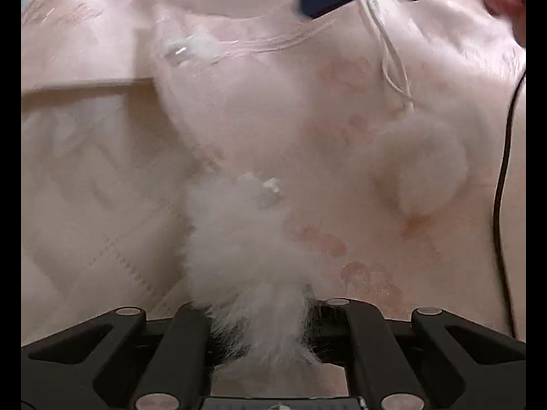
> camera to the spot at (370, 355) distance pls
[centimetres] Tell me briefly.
It's 7.6cm away.
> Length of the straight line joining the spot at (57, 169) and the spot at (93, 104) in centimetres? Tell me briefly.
The distance is about 3.6cm.
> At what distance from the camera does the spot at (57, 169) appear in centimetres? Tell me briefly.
The depth is 16.9cm.
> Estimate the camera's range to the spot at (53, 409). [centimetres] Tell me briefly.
Depth: 5.5cm.
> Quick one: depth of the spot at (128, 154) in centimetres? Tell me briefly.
Its depth is about 17.9cm.
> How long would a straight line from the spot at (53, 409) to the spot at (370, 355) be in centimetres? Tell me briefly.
Close to 5.9cm.
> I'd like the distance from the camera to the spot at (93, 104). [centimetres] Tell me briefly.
The camera is 18.1cm from the spot at (93, 104).
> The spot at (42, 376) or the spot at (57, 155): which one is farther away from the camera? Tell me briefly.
The spot at (57, 155), by depth.
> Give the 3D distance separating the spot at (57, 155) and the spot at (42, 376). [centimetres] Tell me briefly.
I get 13.3cm.
